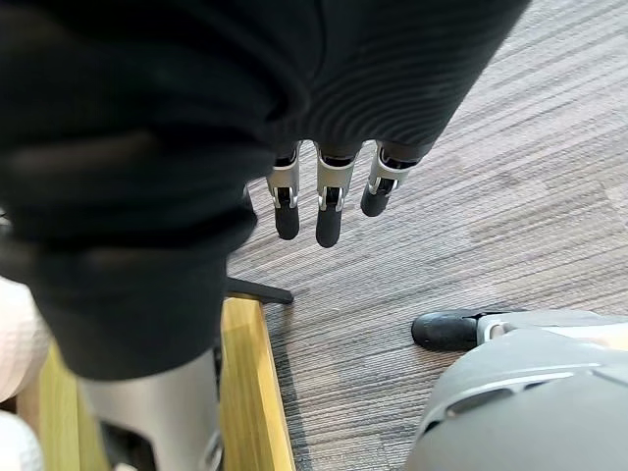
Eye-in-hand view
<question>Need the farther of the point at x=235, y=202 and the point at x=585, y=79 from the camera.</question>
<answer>the point at x=585, y=79</answer>
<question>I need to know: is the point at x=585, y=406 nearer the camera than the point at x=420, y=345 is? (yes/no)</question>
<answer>yes</answer>
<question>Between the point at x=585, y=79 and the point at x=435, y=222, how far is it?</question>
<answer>325 millimetres</answer>
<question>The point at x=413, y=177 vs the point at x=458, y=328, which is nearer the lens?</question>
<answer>the point at x=458, y=328</answer>
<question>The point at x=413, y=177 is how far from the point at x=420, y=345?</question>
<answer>304 millimetres</answer>
